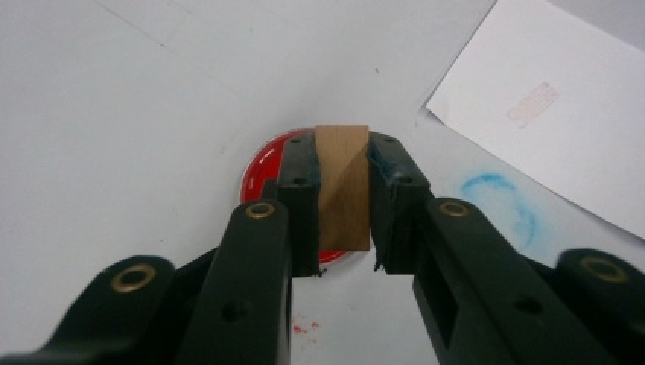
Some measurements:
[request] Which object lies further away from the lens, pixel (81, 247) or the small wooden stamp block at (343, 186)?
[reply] Pixel (81, 247) is further.
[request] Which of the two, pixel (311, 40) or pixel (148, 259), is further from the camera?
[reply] The farther one is pixel (311, 40).
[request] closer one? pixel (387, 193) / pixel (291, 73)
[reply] Closer: pixel (387, 193)
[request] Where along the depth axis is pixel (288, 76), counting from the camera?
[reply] It's about 21.3cm away.
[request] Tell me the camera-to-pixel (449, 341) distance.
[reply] The camera is 6.7cm from pixel (449, 341).
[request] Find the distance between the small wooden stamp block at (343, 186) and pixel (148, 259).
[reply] Estimated: 5.5cm.
